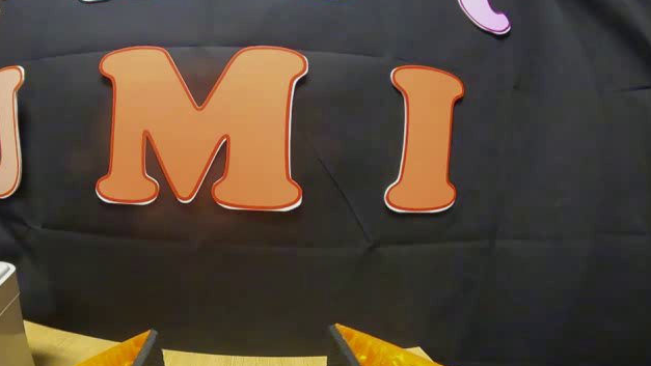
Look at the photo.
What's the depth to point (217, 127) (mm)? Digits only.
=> 500
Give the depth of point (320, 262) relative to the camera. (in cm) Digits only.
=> 56.4
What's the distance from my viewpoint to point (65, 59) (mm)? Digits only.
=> 434
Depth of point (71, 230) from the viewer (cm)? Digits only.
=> 46.0
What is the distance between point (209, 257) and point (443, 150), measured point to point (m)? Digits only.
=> 0.474
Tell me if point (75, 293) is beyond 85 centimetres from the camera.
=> No.
